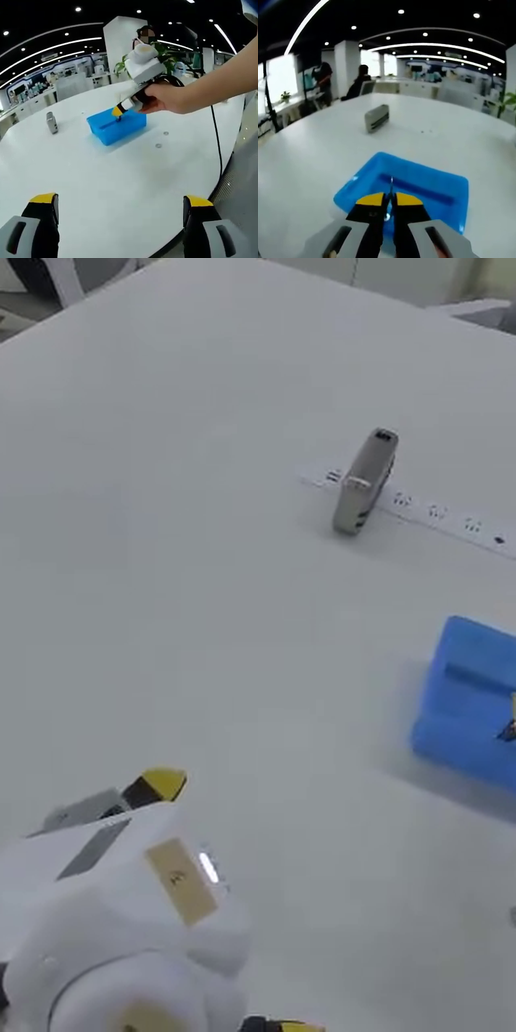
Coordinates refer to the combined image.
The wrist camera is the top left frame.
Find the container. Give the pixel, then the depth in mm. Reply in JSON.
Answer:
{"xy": [123, 130], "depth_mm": 338}

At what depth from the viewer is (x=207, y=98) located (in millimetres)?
167

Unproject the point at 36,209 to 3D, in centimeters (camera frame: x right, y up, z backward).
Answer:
(-7.1, -6.0, -5.3)

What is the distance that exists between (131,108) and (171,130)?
0.534 ft

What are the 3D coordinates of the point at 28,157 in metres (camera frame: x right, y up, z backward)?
(-0.360, -0.095, -0.304)

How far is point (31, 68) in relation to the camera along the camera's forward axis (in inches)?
118.76

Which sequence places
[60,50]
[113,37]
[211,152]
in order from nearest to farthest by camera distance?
[211,152] < [113,37] < [60,50]

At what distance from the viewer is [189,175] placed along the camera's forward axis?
0.211 m

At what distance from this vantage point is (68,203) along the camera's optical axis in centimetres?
17.6

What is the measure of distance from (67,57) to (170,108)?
16.805 ft

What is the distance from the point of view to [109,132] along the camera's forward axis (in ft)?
1.011

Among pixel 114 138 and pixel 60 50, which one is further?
pixel 60 50

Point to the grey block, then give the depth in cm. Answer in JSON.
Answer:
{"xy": [52, 122], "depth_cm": 39.8}

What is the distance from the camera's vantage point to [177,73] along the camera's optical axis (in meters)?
0.674

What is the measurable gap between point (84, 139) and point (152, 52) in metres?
0.315

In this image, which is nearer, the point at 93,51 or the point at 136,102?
the point at 136,102

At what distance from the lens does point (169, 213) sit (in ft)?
0.500

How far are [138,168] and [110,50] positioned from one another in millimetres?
3543

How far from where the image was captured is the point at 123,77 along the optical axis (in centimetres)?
286.5
